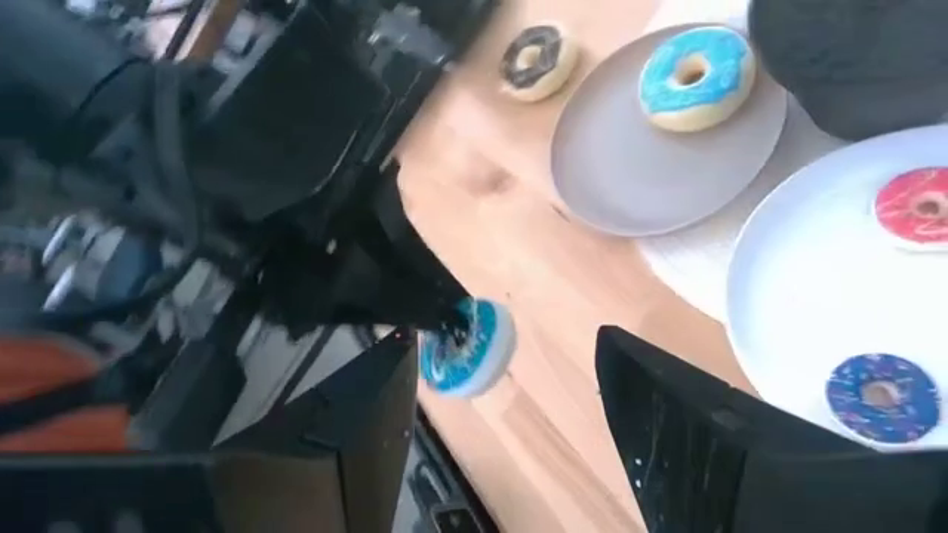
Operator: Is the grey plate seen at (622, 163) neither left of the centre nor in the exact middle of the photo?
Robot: Yes.
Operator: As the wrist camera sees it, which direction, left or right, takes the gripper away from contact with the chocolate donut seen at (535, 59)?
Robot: Left.
